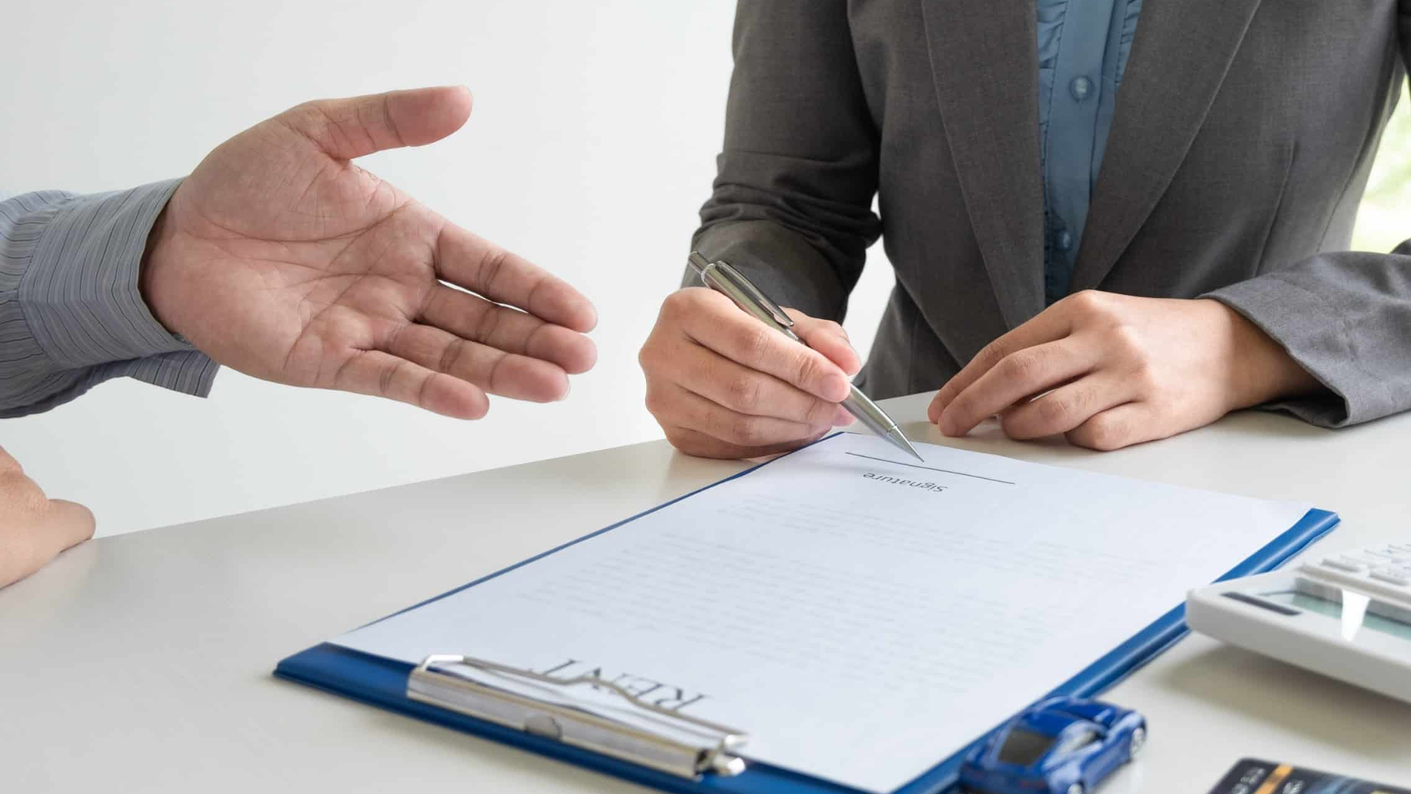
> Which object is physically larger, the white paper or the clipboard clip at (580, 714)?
The white paper.
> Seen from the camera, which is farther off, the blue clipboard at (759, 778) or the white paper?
The white paper.
